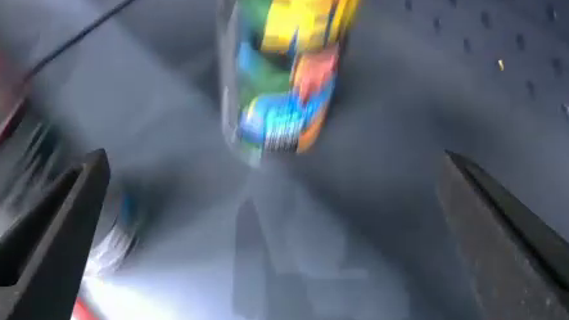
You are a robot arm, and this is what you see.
In this photo, of the point at (174, 256) and the point at (296, 28), the more distant one is the point at (174, 256).
The estimated depth of the blurred canister at (290, 52) from the camera is 6.9 in.
Depth-wise, of the point at (329, 48) and the point at (425, 17), the nearer is the point at (329, 48).
The point at (384, 180) sits 10.8 in from the camera.
The point at (523, 149) appears at a camera distance of 11.5 in.
The point at (369, 113) lies at roughly 11.6 in from the camera.
In the real scene, the blurred canister at (290, 52) and the point at (425, 17) are separated by 7.2 in, point to point.
